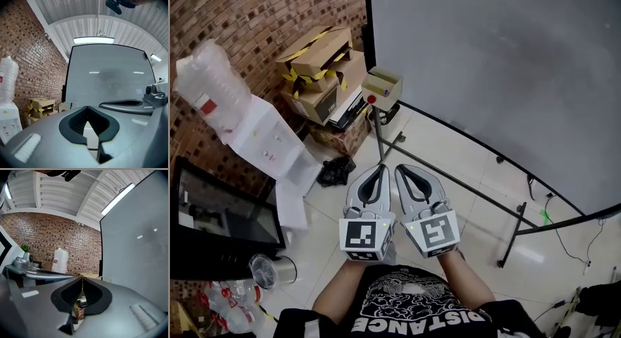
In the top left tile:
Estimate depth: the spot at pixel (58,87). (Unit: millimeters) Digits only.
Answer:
1647
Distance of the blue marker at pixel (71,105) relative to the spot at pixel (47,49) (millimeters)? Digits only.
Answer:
1490
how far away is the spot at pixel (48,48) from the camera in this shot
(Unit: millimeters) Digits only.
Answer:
995
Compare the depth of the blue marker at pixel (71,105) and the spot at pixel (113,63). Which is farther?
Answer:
spot at pixel (113,63)
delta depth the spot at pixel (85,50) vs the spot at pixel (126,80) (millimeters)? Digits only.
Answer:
152
